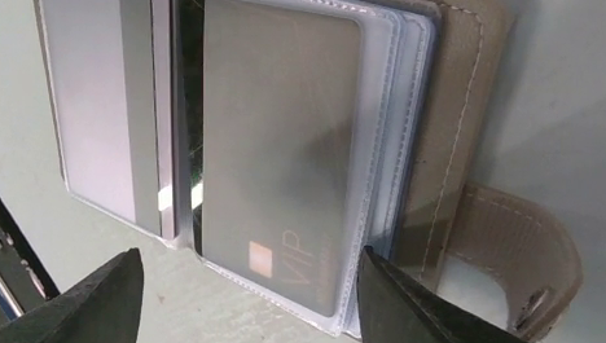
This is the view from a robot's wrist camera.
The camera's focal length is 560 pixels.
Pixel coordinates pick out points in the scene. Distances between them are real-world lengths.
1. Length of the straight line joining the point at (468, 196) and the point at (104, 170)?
around 12.4 centimetres
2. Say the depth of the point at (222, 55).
around 14.6 centimetres
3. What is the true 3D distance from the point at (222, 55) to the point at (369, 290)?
around 7.1 centimetres
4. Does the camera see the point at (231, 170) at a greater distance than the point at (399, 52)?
yep
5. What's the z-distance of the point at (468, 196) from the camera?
around 13.4 centimetres
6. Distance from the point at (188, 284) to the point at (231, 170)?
around 7.7 centimetres
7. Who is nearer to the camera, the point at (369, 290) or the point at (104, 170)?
the point at (369, 290)
